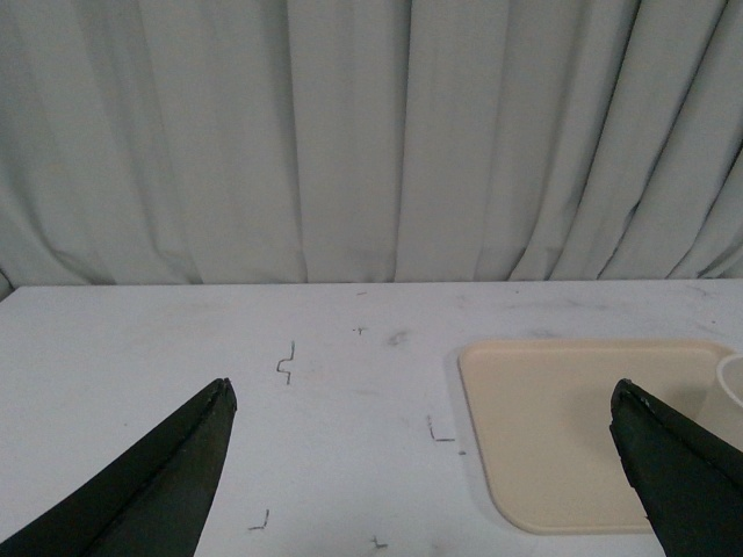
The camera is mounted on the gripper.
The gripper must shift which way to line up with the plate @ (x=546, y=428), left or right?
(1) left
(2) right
2
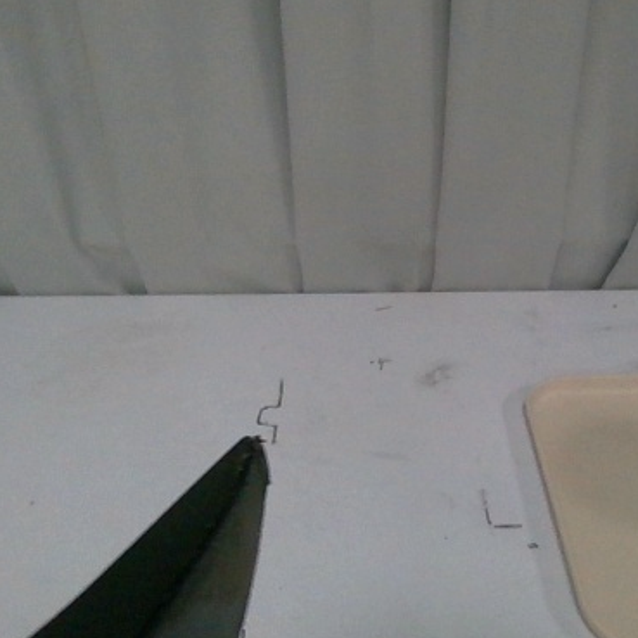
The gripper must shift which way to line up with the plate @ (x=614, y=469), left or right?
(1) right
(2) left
1
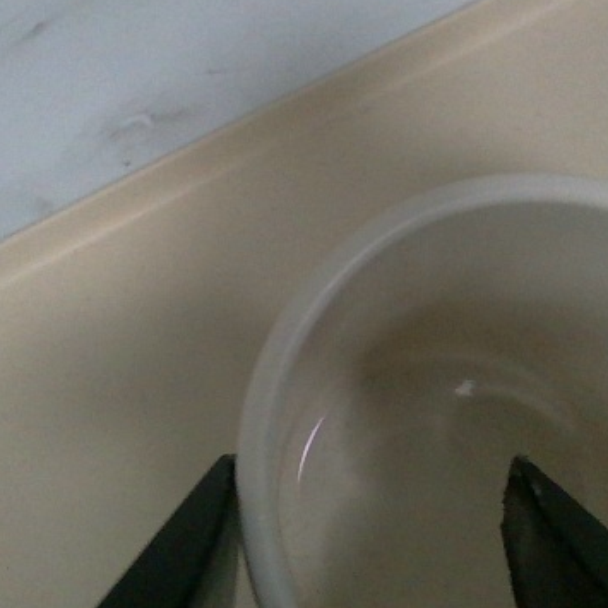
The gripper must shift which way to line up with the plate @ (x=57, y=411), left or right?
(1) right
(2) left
2
